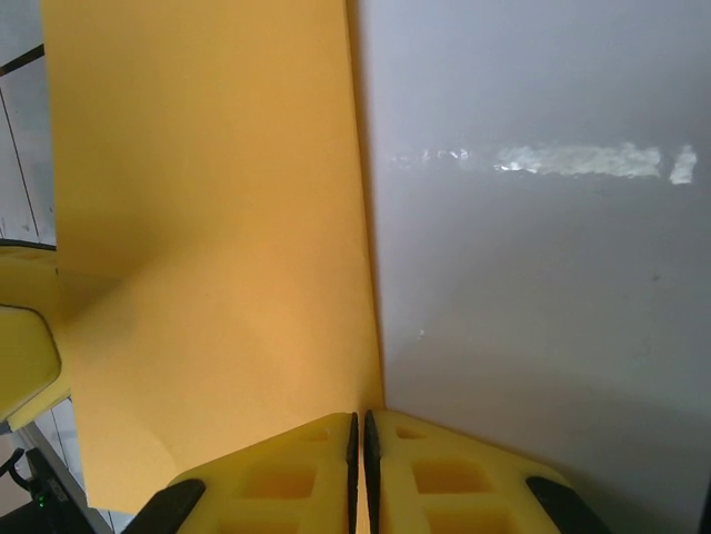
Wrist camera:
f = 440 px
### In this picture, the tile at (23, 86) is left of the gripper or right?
Left

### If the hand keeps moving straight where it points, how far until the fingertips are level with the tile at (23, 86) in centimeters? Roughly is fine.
Approx. 14 centimeters

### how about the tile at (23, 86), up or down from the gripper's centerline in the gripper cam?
Up

